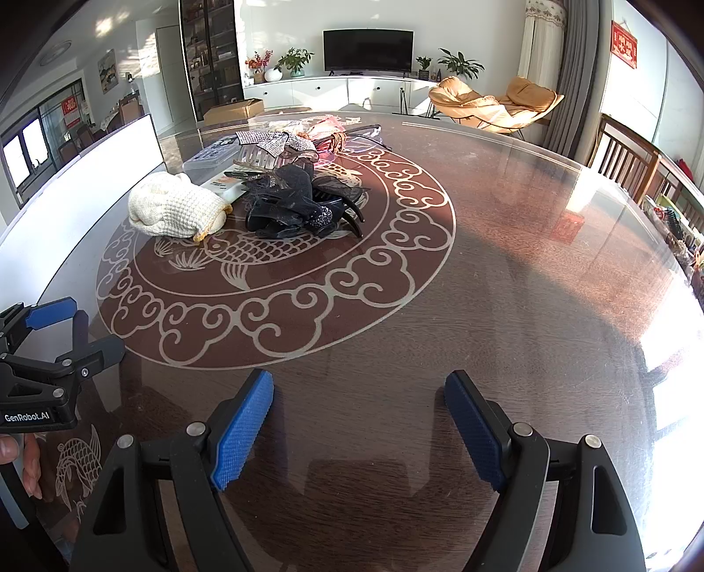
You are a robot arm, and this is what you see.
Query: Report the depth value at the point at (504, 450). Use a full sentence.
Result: In this image, the depth of the point at (504, 450) is roughly 6.2 cm.
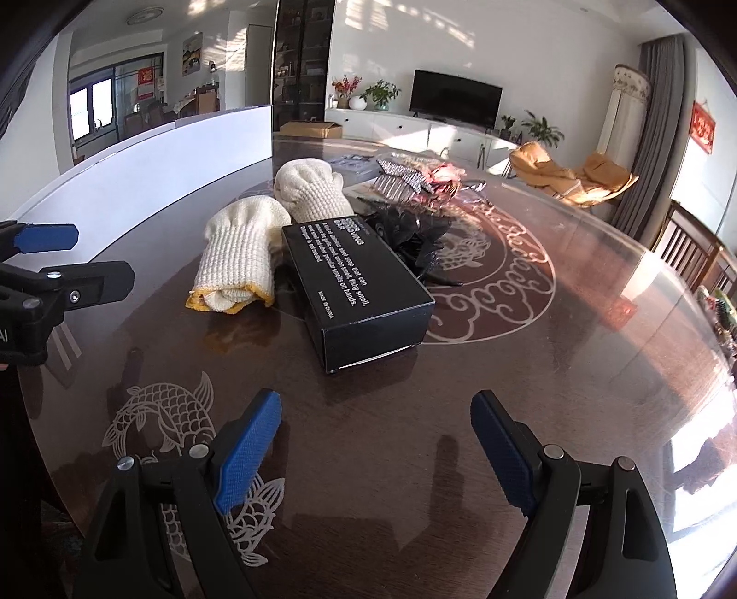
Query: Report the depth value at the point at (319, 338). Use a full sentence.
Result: In this image, the depth of the point at (319, 338) is roughly 12.9 cm.
